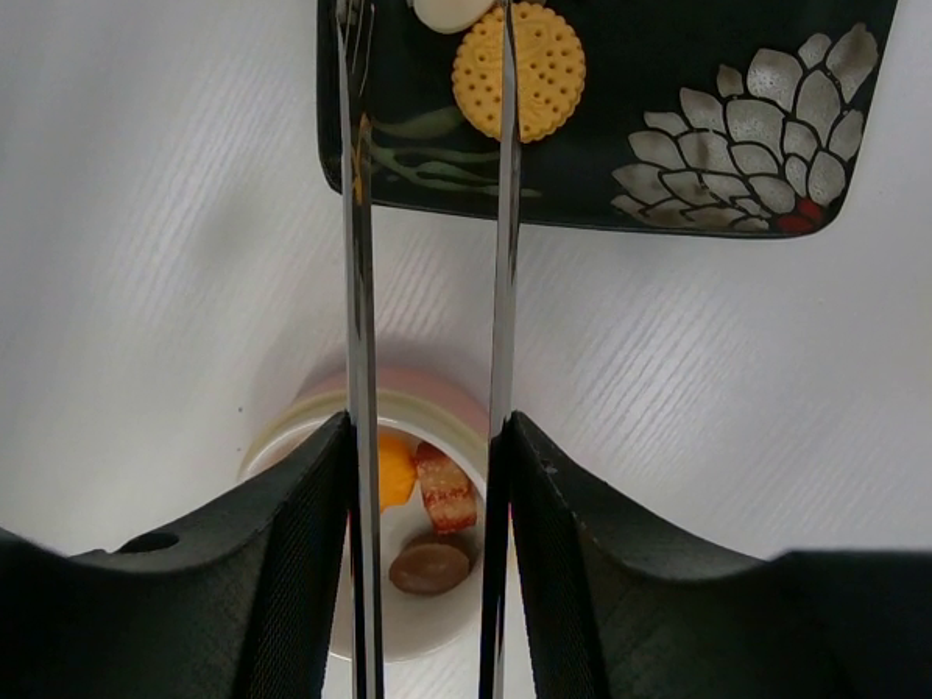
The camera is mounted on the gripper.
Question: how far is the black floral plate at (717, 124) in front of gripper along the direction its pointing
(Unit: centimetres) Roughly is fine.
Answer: ~12 cm

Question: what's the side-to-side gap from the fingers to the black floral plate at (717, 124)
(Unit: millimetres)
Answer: 106 mm to the right

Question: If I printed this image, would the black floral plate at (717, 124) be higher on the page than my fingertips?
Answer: yes

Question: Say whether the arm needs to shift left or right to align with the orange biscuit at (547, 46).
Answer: right

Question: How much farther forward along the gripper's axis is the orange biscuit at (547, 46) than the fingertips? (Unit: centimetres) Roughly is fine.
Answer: ~14 cm

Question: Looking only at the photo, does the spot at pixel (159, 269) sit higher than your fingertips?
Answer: yes

